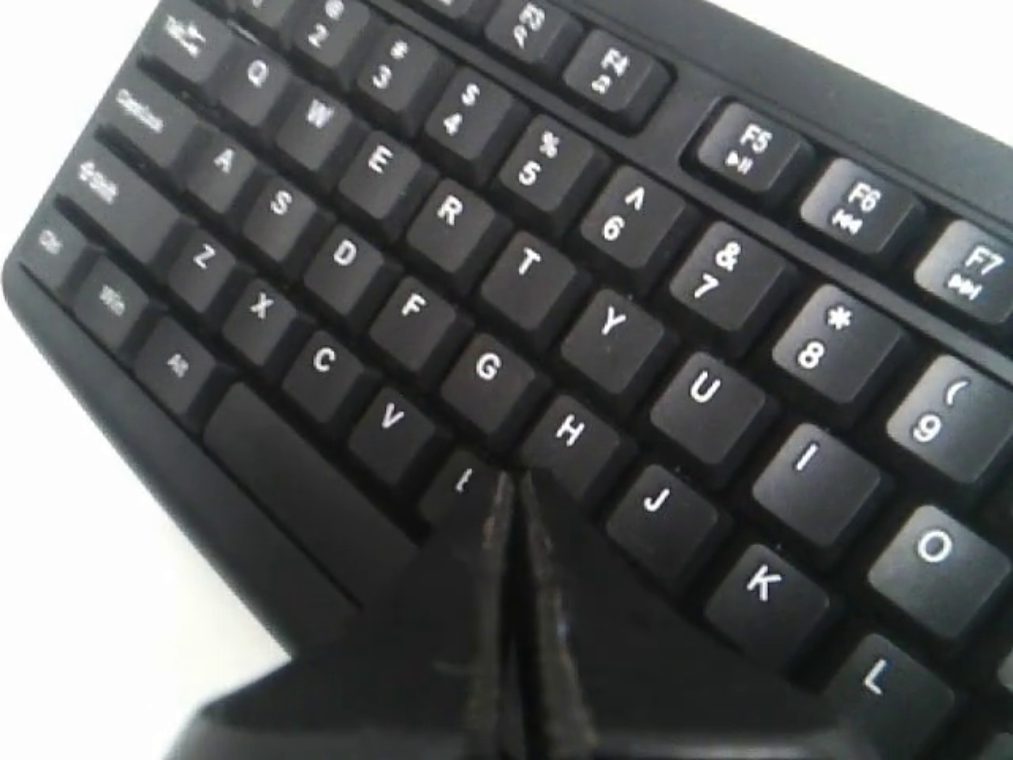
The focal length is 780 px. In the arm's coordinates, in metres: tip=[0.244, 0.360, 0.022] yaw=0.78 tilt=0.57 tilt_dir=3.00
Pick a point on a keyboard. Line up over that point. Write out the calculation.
Keyboard: at (356, 257)
Going straight down, the gripper lands at: (540, 554)
Offset right in the picture ~ -0.039 m
Offset up in the picture ~ 0.054 m
Picture right, in the arm's axes = (cos(yaw), sin(yaw)) = (cos(0.78), sin(0.78)) = (0.711, 0.703)
Picture up, in the arm's axes = (-sin(yaw), cos(yaw)) = (-0.703, 0.711)
Move = offset right * picture right + offset up * picture up = -0.039 * (0.711, 0.703) + 0.054 * (-0.703, 0.711) = (-0.066, 0.011) m
Target = tip + move = (0.244, 0.360) + (-0.066, 0.011) = (0.178, 0.371) m
Length of the move = sqrt((-0.066)**2 + 0.011**2) = 0.067 m
Lined up before moving (within 0.02 m)? 0.067 >= 0.02, so no
